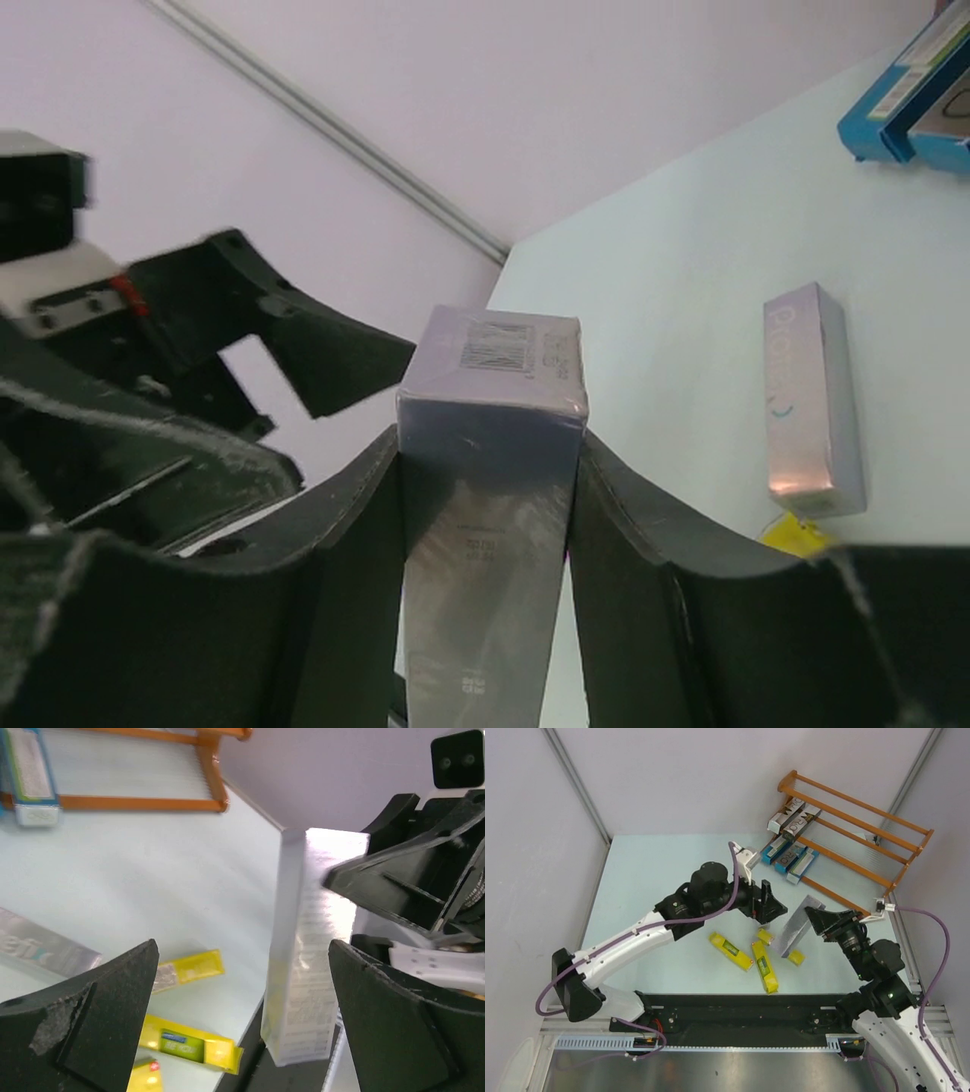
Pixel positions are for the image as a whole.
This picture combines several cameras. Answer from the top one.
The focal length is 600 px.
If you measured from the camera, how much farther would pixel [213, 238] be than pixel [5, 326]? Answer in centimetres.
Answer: 8.3 cm.
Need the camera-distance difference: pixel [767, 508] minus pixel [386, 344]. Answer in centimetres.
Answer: 15.4 cm.
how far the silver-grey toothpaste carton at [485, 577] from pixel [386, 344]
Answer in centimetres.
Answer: 15.1 cm.
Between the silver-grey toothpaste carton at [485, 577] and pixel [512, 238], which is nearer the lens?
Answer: The silver-grey toothpaste carton at [485, 577].
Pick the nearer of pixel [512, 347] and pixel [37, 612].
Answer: Pixel [37, 612].
